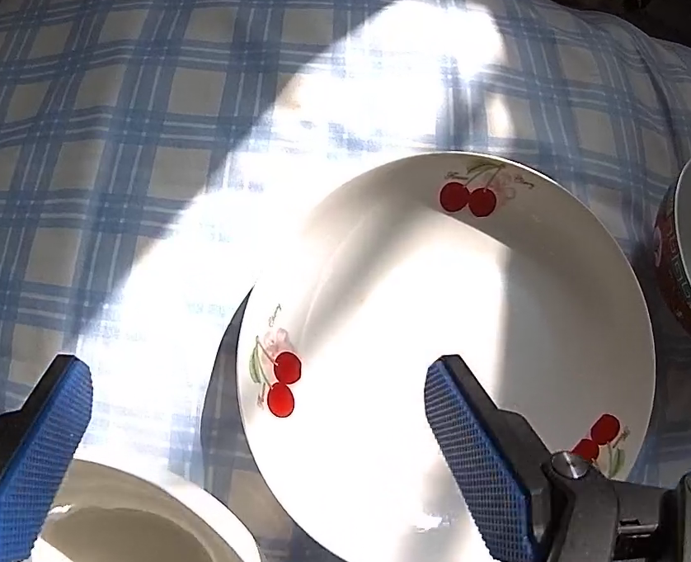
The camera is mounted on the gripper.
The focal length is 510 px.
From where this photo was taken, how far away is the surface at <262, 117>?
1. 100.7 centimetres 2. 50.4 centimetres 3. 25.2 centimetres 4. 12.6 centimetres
3
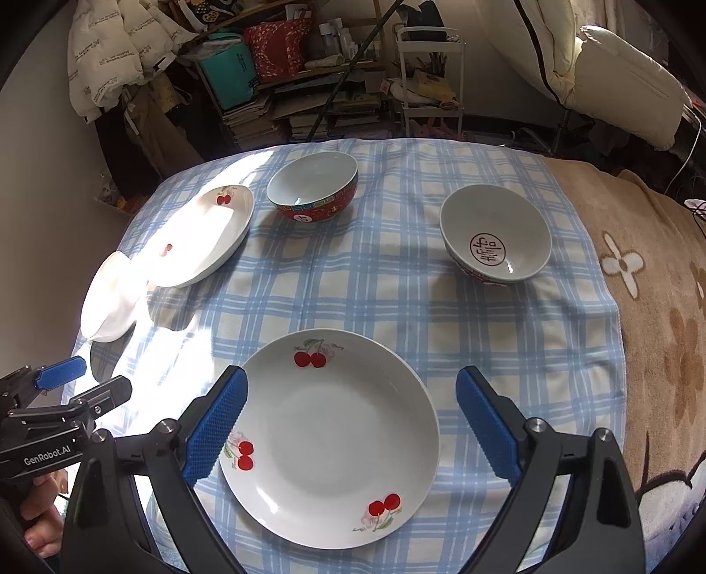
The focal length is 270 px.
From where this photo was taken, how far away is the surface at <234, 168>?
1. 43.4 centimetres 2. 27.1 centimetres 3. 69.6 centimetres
1
